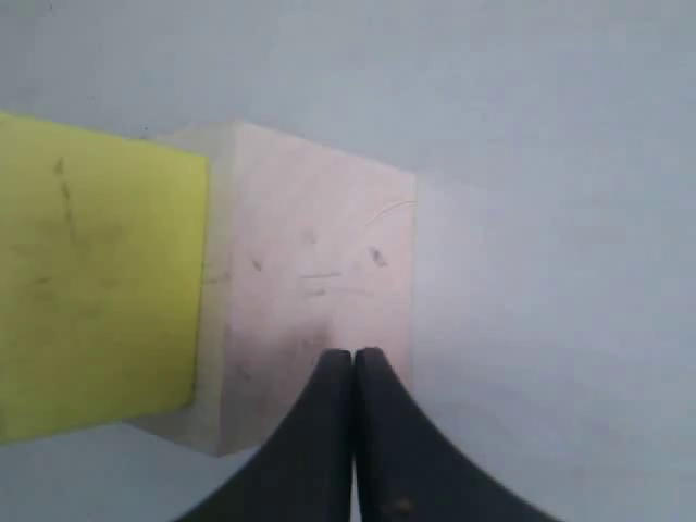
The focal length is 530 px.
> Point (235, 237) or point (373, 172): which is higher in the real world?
point (235, 237)
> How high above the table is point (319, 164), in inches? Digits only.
2.0
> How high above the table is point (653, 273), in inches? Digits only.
0.0
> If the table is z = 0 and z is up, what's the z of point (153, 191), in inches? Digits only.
3.7
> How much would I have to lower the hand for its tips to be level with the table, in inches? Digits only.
2.4
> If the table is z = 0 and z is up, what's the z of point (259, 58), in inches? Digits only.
0.0
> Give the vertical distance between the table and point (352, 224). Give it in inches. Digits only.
1.4
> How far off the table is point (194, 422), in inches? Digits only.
3.1
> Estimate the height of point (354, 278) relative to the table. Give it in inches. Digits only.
1.3
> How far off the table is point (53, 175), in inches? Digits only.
4.5
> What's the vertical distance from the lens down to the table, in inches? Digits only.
6.1
